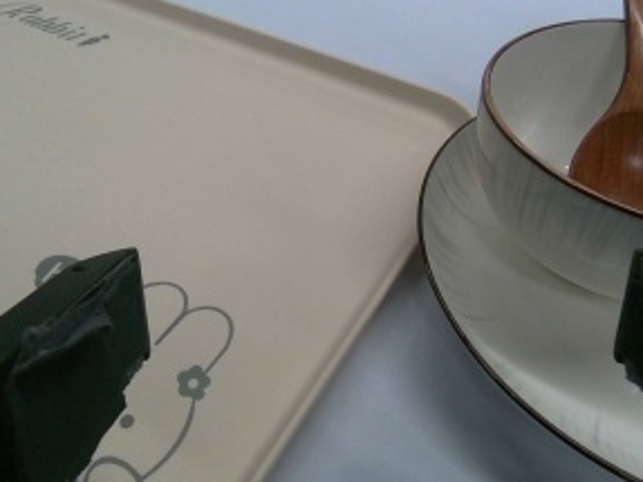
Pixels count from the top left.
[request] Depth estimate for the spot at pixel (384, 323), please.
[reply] 186 mm
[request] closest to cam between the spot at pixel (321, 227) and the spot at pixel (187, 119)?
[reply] the spot at pixel (321, 227)
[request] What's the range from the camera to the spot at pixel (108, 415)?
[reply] 78 mm
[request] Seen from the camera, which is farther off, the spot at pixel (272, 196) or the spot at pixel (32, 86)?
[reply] the spot at pixel (32, 86)
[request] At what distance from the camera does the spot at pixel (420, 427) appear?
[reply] 162 mm
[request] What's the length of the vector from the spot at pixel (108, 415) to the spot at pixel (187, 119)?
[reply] 211 mm
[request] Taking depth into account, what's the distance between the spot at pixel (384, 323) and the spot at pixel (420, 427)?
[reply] 40 mm
